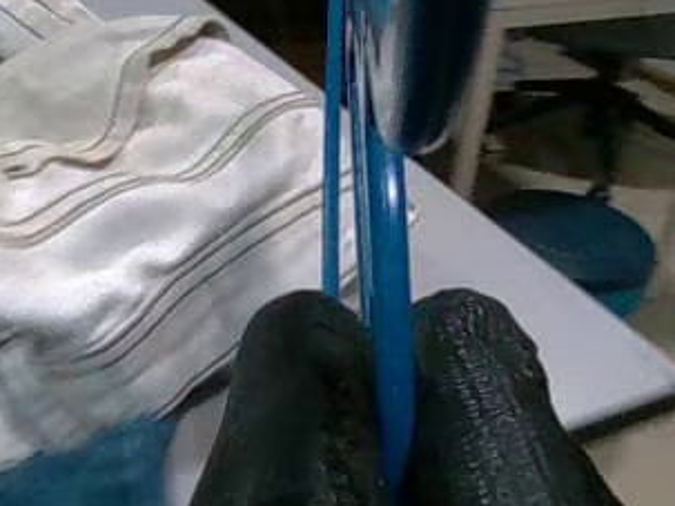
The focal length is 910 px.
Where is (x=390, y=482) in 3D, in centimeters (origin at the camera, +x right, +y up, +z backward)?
(0.4, -1.8, -7.0)

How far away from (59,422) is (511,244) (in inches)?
9.74

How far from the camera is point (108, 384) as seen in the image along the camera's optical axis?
0.270 m

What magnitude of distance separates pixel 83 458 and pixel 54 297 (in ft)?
0.153

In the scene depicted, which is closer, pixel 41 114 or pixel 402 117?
pixel 402 117

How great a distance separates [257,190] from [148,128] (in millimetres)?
53

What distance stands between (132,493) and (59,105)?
16.4 cm

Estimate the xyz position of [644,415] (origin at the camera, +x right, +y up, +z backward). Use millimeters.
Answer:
(119, -63, -351)

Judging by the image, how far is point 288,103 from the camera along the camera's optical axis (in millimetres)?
352

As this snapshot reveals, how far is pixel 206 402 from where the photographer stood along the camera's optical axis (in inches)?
12.77

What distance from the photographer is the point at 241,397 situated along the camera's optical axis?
0.246 ft

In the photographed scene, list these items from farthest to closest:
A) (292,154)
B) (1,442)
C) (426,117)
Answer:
(292,154)
(1,442)
(426,117)

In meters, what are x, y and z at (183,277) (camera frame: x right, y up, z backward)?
(-0.049, -0.008, -0.287)

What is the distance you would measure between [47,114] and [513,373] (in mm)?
301

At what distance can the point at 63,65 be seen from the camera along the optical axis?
361 millimetres

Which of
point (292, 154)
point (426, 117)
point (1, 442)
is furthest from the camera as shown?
point (292, 154)

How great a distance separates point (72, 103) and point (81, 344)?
120 millimetres

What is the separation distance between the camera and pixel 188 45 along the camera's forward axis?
0.365m

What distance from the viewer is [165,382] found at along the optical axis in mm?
287

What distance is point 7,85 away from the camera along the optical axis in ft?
1.193

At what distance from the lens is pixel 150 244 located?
283mm

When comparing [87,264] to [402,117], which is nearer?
[402,117]

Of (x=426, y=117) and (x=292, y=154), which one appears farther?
(x=292, y=154)
